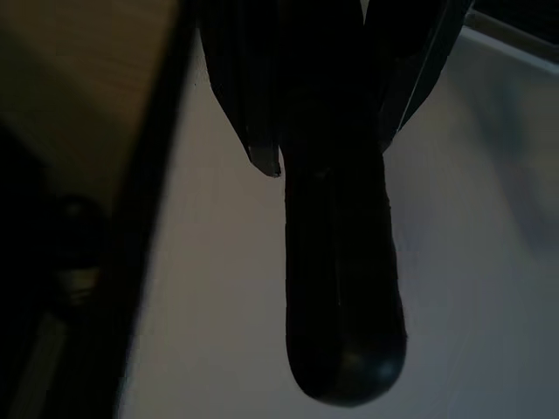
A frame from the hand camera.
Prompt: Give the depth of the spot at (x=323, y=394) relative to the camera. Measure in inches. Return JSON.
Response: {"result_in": 2.5}

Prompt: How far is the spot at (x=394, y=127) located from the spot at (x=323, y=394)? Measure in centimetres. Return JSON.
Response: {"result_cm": 5.7}

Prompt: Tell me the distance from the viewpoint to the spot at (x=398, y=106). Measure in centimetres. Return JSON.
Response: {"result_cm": 7.5}

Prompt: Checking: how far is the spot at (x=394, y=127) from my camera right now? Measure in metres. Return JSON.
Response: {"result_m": 0.079}

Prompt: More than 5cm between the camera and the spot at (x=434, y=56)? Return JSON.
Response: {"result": true}

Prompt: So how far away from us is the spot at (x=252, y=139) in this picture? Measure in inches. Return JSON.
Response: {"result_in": 3.2}

